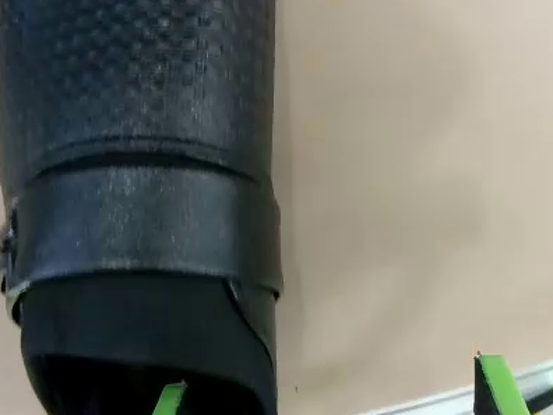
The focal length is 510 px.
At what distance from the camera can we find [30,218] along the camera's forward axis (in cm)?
10.6

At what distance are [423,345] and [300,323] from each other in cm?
6.5

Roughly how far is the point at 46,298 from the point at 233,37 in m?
0.072

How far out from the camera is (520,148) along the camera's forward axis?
196mm

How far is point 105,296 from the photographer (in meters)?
0.096

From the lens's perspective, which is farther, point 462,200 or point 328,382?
point 328,382

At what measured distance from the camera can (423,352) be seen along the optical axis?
237 mm

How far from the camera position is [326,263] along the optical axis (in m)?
0.209

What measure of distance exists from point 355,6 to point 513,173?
9.8 centimetres

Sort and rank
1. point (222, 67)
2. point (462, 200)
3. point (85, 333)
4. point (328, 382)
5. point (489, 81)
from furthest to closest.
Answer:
point (328, 382)
point (462, 200)
point (489, 81)
point (222, 67)
point (85, 333)

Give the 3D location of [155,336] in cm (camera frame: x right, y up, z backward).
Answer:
(-2.4, -2.5, -9.5)

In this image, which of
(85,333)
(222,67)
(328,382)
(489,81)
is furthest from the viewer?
(328,382)

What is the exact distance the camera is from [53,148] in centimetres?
11.0

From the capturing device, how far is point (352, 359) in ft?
0.764

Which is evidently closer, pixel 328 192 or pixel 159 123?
pixel 159 123

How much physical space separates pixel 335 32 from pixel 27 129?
0.108 meters

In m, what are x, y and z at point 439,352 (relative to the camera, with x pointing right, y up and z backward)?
(0.081, -0.073, -0.239)

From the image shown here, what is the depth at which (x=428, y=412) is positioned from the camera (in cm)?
45.5

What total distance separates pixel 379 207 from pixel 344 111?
0.141ft

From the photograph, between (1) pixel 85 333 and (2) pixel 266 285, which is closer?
(1) pixel 85 333

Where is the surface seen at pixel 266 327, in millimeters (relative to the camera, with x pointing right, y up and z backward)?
(-3, -28, -115)

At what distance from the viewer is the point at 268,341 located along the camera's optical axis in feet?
0.379

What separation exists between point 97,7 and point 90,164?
0.040m
